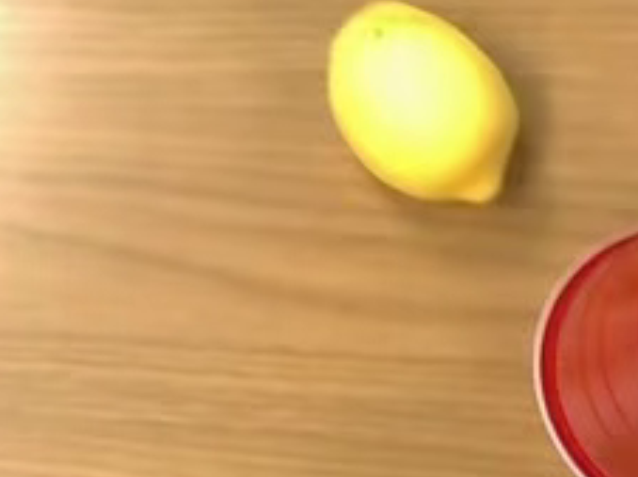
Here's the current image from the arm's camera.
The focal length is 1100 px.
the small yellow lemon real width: 5.9 centimetres
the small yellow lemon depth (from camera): 31.9 centimetres
